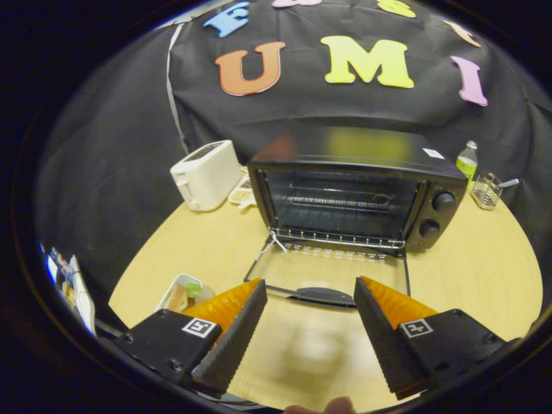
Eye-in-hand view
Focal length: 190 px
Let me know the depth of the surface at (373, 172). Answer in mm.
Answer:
It's roughly 218mm from the lens.
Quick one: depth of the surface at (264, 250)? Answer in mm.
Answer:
Approximately 369mm.
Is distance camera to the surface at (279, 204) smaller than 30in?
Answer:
Yep.
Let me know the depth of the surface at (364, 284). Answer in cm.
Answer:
Roughly 11.6cm from the viewpoint.
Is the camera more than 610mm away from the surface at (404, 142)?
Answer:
Nope.
